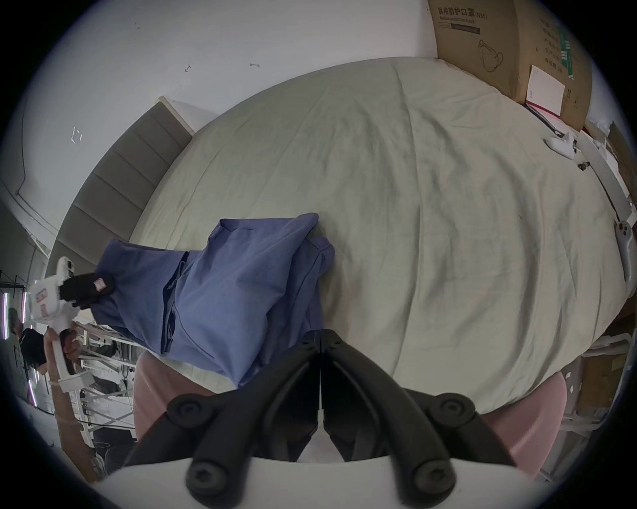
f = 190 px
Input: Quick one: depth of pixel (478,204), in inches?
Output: about 6.1 inches
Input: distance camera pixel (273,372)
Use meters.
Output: about 0.064 meters
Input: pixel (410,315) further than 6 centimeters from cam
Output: yes
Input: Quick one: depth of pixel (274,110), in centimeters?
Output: about 45.2 centimeters
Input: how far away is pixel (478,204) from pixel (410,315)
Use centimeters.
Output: about 14.7 centimeters
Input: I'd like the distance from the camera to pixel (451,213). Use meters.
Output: about 0.163 meters
